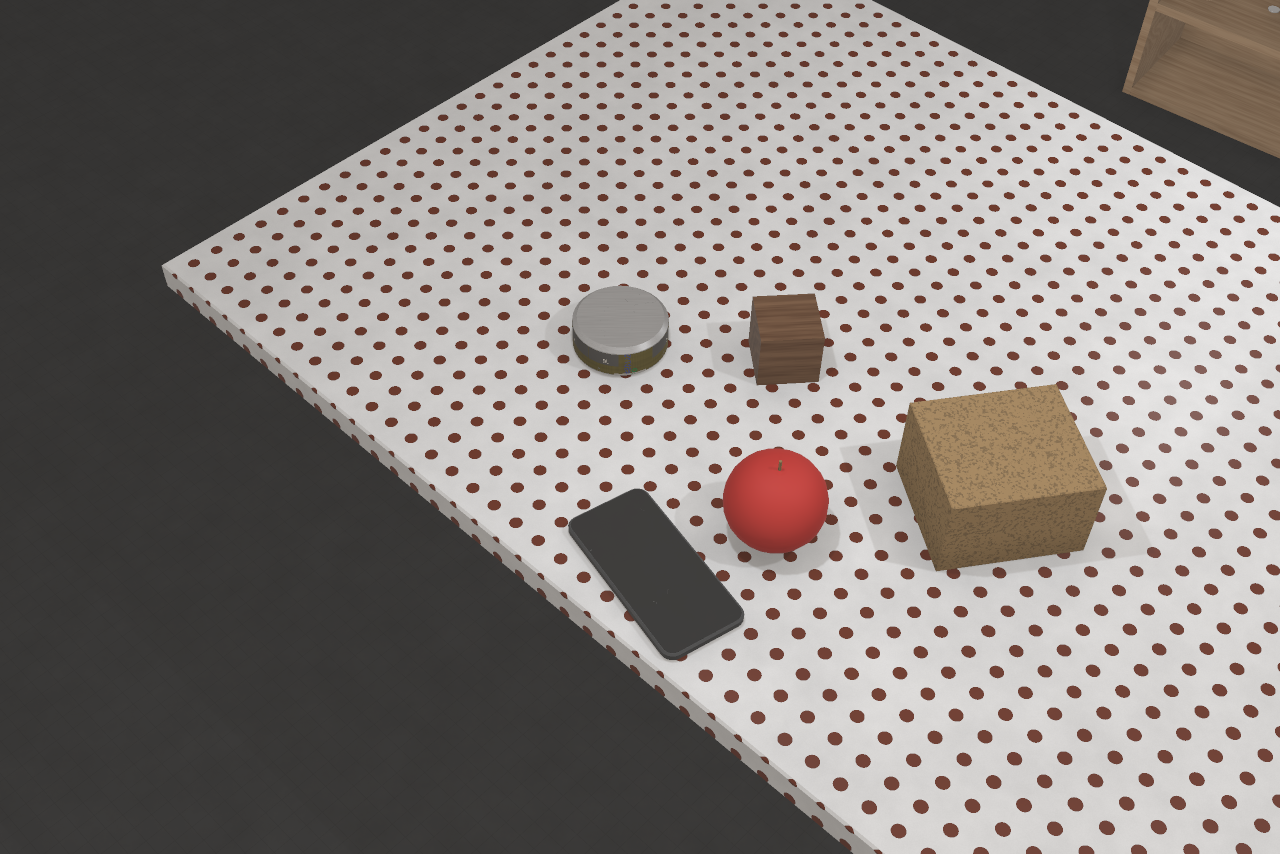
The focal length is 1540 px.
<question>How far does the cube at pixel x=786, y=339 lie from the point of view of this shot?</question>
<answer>Estimated at 130 cm.</answer>
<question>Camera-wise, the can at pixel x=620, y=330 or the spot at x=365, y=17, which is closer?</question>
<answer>The can at pixel x=620, y=330 is nearer.</answer>
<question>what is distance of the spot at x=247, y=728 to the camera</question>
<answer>197 cm.</answer>
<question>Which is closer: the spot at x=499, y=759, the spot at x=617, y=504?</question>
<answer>Looks like the spot at x=617, y=504.</answer>
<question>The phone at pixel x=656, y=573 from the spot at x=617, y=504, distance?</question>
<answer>That's roughly 7 cm.</answer>
